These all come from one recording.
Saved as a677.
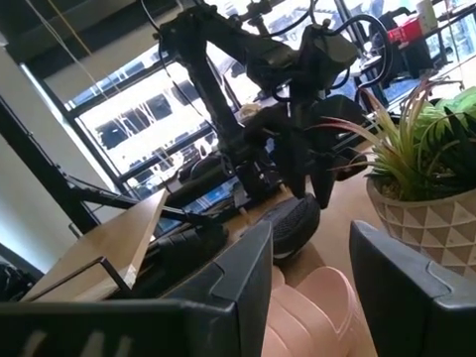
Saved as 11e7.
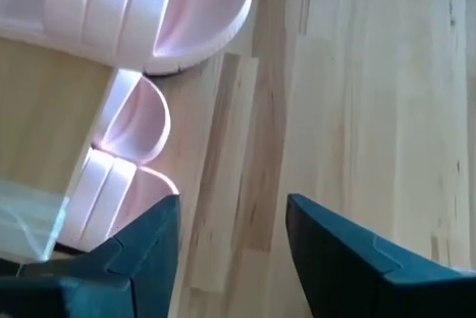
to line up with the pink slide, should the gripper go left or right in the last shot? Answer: Left.
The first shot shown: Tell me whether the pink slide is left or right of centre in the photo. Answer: Right.
